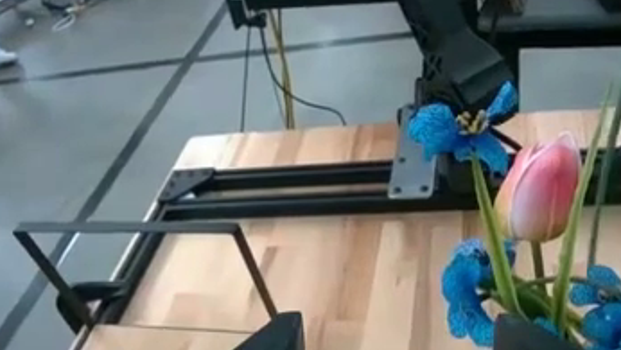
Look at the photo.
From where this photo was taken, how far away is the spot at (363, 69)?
3.05 m
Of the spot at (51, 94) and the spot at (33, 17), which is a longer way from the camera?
the spot at (33, 17)
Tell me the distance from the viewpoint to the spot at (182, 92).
3.33 m
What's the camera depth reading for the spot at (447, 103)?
0.55 m
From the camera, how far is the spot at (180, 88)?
3.37 m
